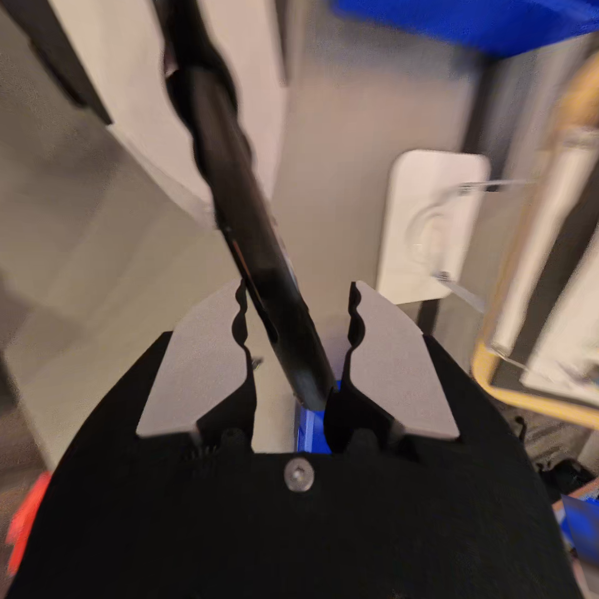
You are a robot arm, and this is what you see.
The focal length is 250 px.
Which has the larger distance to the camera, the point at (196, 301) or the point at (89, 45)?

The point at (196, 301).

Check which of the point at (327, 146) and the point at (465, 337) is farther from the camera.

The point at (465, 337).

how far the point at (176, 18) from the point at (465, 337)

61.9 centimetres.

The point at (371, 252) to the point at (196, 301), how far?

25.9 centimetres.

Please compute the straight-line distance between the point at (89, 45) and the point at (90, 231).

23.4 centimetres.

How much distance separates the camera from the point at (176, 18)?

9.7 centimetres.

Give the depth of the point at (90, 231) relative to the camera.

25.9 centimetres.

